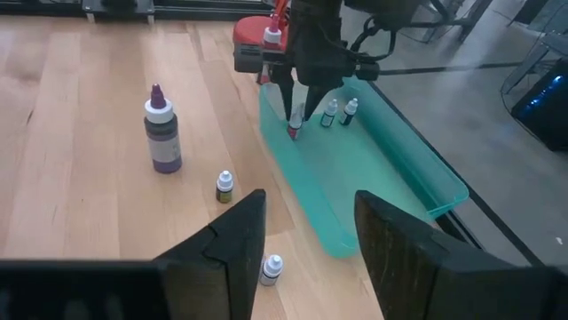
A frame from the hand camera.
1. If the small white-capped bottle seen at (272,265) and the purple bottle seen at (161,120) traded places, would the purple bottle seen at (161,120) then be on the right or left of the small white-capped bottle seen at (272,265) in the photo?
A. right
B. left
A. right
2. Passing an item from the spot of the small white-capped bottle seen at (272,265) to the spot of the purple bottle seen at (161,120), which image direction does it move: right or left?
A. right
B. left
B. left
